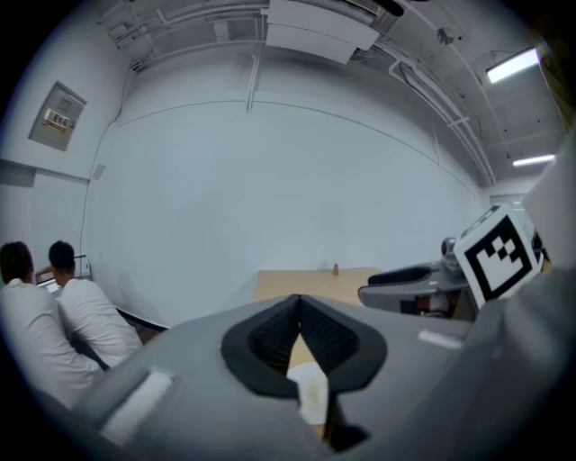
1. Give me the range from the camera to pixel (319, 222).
96.7 cm, roughly.
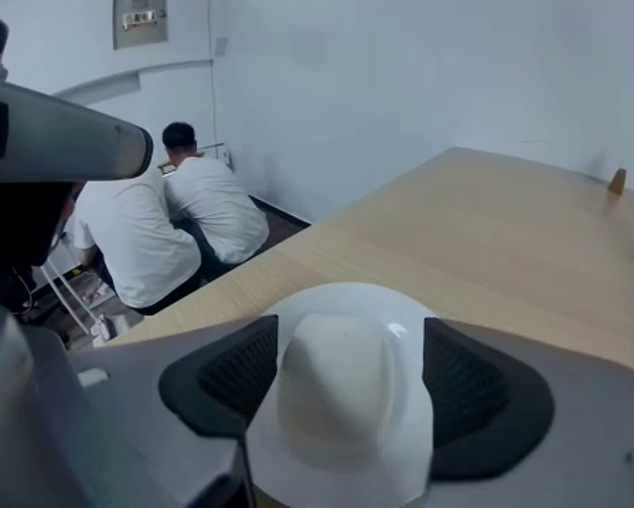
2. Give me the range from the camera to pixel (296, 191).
142.7 cm, roughly.
